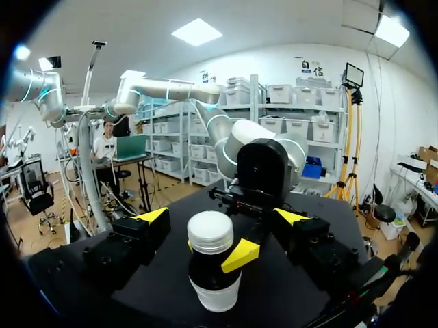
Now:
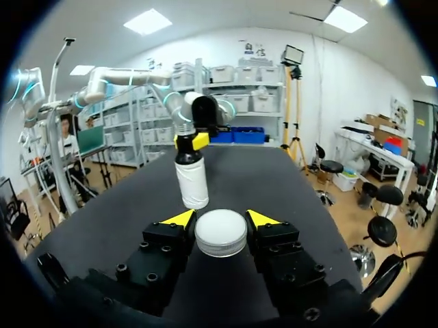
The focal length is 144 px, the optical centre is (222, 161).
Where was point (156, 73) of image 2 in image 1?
[201, 87]
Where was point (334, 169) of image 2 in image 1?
[386, 217]
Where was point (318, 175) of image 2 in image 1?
[368, 218]
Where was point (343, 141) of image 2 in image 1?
[397, 180]
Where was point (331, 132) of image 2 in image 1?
[387, 168]
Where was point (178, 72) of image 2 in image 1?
[233, 87]
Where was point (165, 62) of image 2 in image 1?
[219, 76]
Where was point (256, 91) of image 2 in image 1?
[316, 117]
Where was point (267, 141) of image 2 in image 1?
[324, 175]
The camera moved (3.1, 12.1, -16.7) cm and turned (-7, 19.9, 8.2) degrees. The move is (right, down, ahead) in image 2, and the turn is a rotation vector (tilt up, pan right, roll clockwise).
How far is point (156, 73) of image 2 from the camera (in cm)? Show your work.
Match in image 1: (201, 87)
Lens distortion: too large to triangulate
Depth ~ 63.7 cm
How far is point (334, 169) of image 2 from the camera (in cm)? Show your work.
Match in image 1: (386, 217)
Lens distortion: too large to triangulate
Depth ~ 120.9 cm
